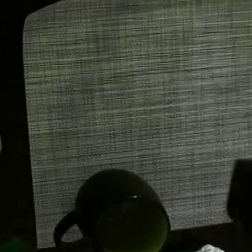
true distance the point at (x=53, y=191) to the point at (x=34, y=146) ... 68 mm.
the point at (x=78, y=102) z distance from camera ... 588 mm.
the point at (x=31, y=132) z-depth ... 575 mm.
dist the point at (x=31, y=132) to the point at (x=37, y=186) ... 75 mm.
